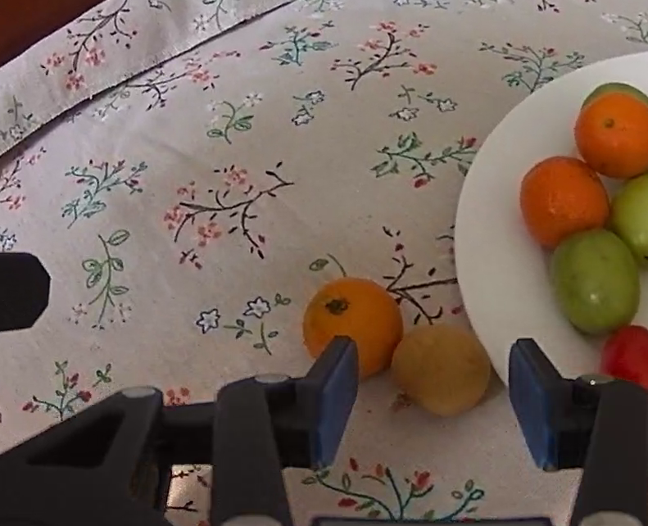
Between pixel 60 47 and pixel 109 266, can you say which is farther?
pixel 60 47

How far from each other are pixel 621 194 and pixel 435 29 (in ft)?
0.531

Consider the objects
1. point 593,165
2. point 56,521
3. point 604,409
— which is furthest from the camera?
point 593,165

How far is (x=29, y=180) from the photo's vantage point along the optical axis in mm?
304

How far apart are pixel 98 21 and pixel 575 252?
28.4 cm

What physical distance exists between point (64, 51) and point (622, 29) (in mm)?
313

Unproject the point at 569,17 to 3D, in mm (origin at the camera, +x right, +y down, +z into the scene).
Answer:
(134, -136, 299)

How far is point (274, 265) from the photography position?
0.760ft

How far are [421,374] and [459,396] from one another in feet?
0.041

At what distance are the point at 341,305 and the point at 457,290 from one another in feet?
0.151

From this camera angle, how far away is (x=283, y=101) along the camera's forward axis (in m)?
0.287

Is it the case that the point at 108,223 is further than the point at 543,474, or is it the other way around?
the point at 108,223

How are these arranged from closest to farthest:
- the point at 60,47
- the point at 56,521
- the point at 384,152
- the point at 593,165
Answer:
the point at 56,521 → the point at 593,165 → the point at 384,152 → the point at 60,47

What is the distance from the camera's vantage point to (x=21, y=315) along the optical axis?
5.43 inches

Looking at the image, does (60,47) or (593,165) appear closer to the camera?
(593,165)

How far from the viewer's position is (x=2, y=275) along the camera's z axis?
13.1 cm

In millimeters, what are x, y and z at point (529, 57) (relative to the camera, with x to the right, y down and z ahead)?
(101, -103, 281)

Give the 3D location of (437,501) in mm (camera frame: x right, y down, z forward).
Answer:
(31, 70, 167)

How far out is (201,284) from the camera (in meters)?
0.234

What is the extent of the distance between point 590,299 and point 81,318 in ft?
0.629

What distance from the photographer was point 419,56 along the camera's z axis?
0.291 meters

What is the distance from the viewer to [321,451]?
0.315ft

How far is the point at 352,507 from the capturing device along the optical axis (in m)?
0.172
